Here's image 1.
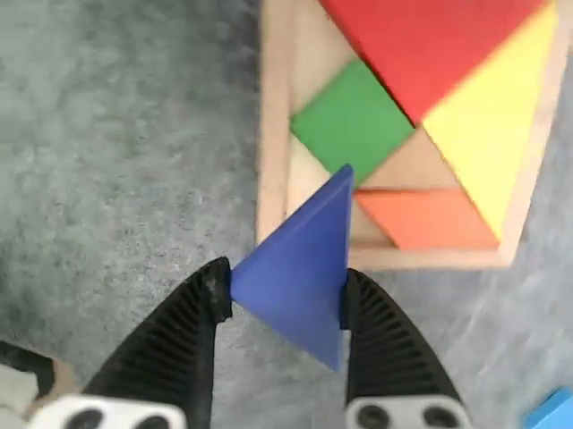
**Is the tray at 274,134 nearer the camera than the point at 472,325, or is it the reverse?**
the tray at 274,134

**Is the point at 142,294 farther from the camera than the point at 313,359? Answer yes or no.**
no

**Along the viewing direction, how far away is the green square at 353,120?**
156 millimetres

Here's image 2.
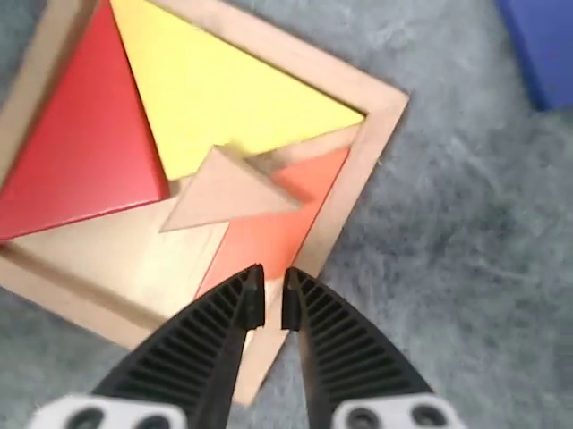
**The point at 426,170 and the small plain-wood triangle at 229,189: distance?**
70 millimetres

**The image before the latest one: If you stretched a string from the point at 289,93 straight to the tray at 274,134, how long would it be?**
16 millimetres

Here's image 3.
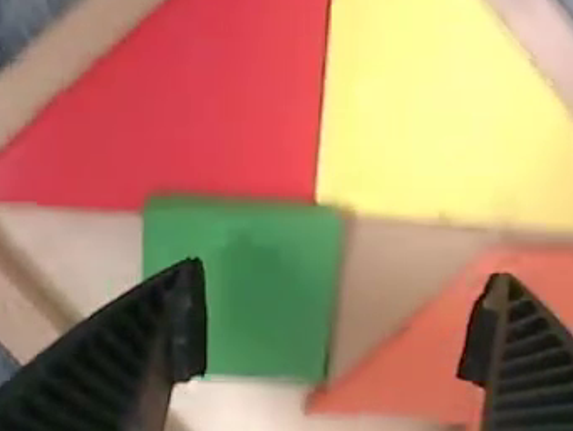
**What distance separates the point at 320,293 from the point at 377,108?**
37 millimetres

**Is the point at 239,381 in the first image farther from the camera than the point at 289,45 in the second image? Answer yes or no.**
yes

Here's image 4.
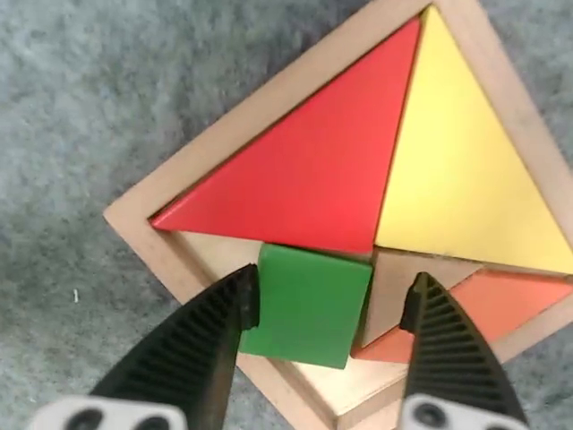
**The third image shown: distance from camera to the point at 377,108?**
146 millimetres

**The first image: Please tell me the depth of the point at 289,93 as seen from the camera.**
150 millimetres

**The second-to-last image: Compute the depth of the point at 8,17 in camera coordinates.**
148 millimetres

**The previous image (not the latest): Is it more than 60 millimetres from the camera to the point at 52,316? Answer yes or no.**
yes

